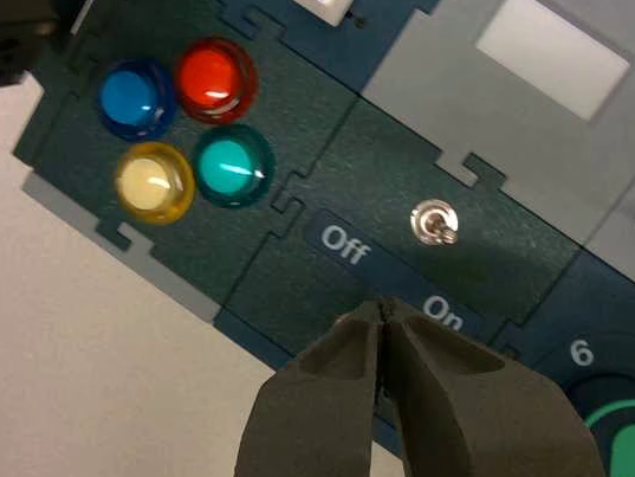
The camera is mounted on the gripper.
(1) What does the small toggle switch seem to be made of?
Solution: It seems to be made of shiny metal.
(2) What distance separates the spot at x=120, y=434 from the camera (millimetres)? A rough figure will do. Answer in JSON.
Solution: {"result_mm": 332}
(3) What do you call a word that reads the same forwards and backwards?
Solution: A palindrome
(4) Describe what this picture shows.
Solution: A dark gripper reaches over a board of interlocking panels that has a cluster of round colored buttons and a small toggle switch, resting on a pale surface.
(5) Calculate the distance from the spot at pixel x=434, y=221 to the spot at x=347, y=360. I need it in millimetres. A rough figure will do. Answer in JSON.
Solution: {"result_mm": 106}
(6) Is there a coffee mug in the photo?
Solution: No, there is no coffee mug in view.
